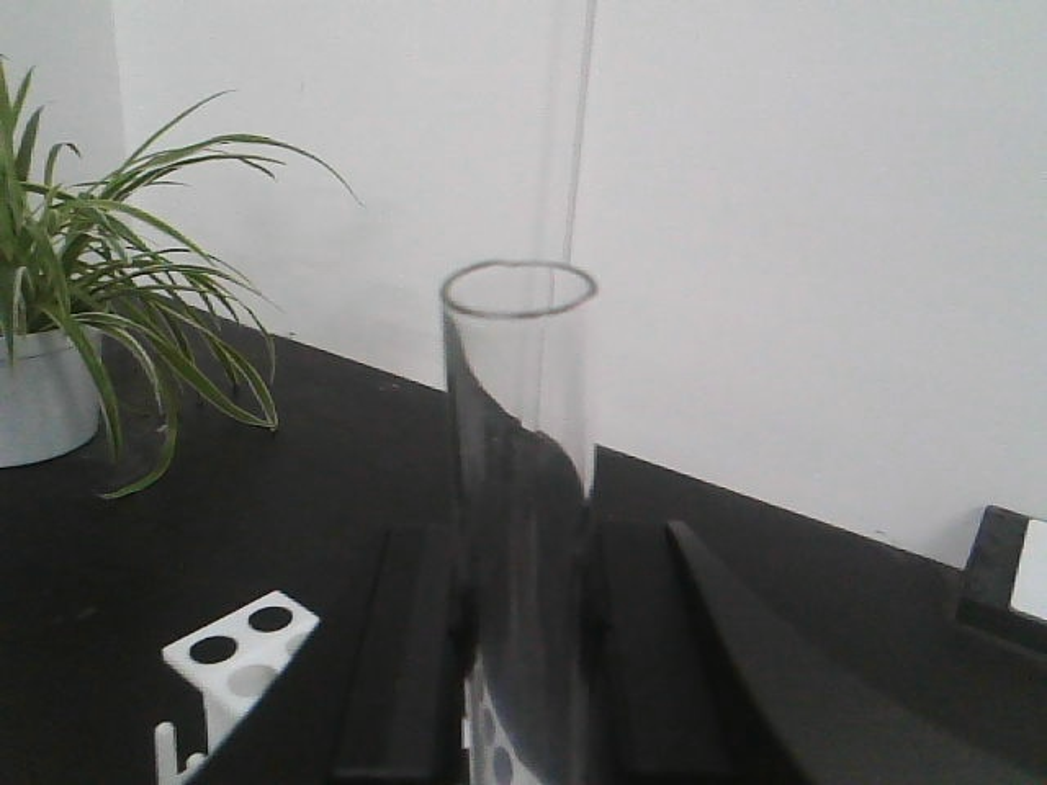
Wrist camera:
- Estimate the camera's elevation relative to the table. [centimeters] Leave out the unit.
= 38.3
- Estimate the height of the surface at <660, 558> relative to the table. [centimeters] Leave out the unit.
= 32.6
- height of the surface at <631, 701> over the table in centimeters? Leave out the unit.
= 32.7
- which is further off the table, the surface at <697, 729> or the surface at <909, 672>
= surface at <697, 729>
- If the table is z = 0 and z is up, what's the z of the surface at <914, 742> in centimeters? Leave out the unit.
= 33.4
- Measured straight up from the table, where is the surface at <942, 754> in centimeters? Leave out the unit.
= 33.4
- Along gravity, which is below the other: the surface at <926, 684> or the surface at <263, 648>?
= surface at <926, 684>
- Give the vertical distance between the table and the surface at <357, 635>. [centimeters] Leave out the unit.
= 32.2
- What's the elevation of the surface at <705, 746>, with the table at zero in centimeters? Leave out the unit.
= 32.7
